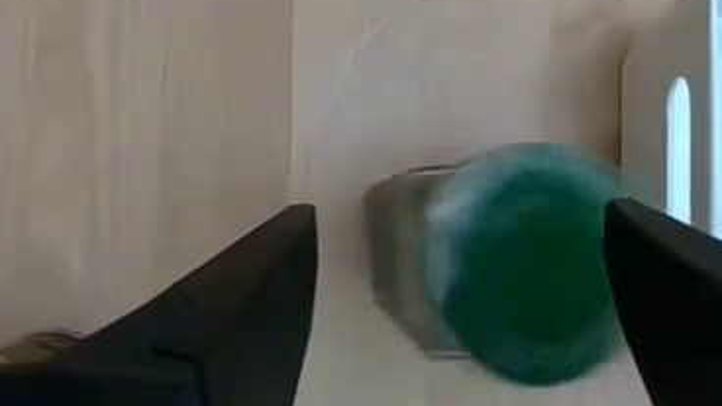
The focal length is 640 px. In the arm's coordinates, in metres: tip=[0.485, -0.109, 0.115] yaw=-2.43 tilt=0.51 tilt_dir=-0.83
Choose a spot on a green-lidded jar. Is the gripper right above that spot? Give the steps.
Green-lidded jar: pixel (520, 265)
Where the gripper would land: (452, 229)
Error right in the image: about 0.013 m
Error up in the image: about -0.007 m
Image right, in the arm's axes = (cos(yaw), sin(yaw)) = (cos(-2.43), sin(-2.43)) = (-0.757, -0.653)
Image up, in the arm's axes = (-sin(yaw), cos(yaw)) = (0.653, -0.757)
Move = error right * image right + error up * image up = 0.013 * (-0.757, -0.653) + (-0.007) * (0.653, -0.757) = (-0.014, -0.003) m
Target = tip + move = (0.485, -0.109) + (-0.014, -0.003) = (0.471, -0.112) m
Distance to move = sqrt((-0.014)^2 + (-0.003)^2) = 0.014 m
Lined up (within 0.02 m)? 0.014 < 0.02, so yes
